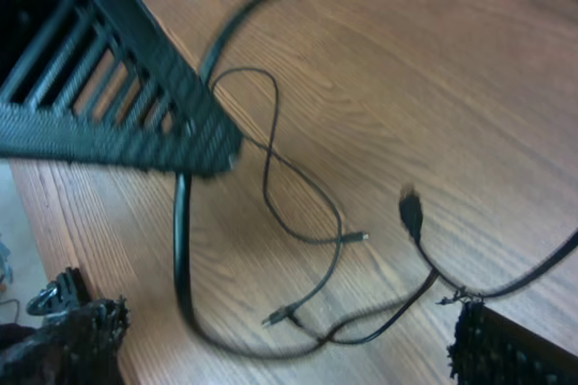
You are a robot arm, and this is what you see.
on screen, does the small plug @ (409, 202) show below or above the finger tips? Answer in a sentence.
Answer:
In the photo, the small plug @ (409, 202) is above the finger tips.
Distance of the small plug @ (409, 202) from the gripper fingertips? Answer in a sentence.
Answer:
Right now, the small plug @ (409, 202) is 0.353 m from the gripper tips.
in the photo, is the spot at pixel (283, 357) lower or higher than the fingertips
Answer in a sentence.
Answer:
The spot at pixel (283, 357) is lower in the photo.
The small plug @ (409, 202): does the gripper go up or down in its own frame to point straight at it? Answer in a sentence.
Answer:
In gripper coordinates, pointing straight at the small plug @ (409, 202) requires the gripper to move down.
